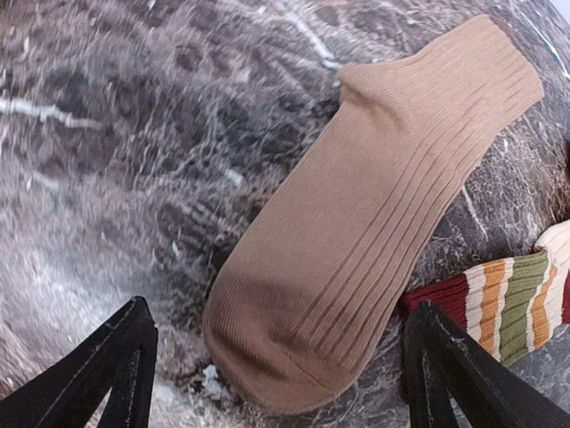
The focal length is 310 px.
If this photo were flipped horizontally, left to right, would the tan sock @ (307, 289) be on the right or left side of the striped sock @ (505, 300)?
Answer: right
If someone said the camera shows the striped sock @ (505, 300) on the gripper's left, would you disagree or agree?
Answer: disagree
